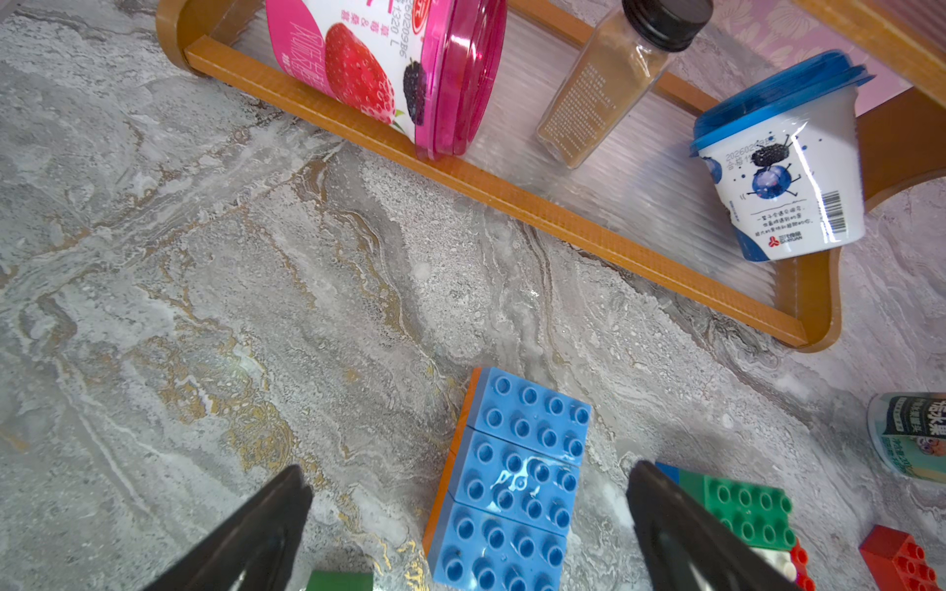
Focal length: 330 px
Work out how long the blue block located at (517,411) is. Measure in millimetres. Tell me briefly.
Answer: I'd put the blue block located at (517,411) at 66mm.
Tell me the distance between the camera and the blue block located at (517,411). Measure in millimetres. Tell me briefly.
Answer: 177mm.
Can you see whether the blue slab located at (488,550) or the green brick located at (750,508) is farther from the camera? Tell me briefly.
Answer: The green brick is farther.
